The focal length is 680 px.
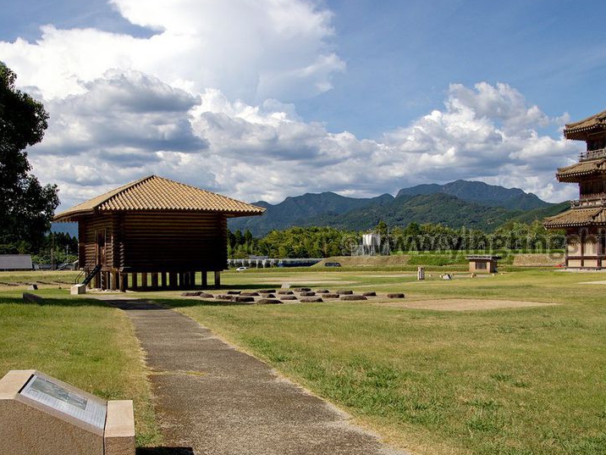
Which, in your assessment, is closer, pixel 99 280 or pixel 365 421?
pixel 365 421

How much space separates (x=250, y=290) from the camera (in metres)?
33.6

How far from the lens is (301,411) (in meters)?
7.97

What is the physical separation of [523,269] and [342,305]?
124 ft

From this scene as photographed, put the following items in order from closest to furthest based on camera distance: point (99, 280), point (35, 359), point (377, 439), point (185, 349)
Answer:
point (377, 439) < point (35, 359) < point (185, 349) < point (99, 280)

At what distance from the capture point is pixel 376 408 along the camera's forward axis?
8.15 metres

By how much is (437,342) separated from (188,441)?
27.5 feet

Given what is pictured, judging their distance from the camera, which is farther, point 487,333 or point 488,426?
point 487,333

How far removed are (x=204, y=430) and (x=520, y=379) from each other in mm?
5313

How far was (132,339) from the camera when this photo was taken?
555 inches

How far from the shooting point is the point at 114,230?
1290 inches

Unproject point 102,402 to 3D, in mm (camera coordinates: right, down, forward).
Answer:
(-1829, 1594, 6145)

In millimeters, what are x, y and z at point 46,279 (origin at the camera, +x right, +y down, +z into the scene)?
(-19281, 3879, 50409)

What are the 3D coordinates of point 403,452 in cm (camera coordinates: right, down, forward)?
(94, 211, 646)

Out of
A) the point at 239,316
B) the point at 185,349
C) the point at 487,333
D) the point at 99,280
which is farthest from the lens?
the point at 99,280

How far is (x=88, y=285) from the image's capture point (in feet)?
115

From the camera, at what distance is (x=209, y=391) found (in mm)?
8975

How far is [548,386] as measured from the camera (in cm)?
963

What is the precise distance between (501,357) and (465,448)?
593 centimetres

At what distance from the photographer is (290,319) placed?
18.6 m

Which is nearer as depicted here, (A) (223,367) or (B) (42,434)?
(B) (42,434)

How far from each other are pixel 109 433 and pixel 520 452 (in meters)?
3.78

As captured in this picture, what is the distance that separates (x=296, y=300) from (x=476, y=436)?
19716mm
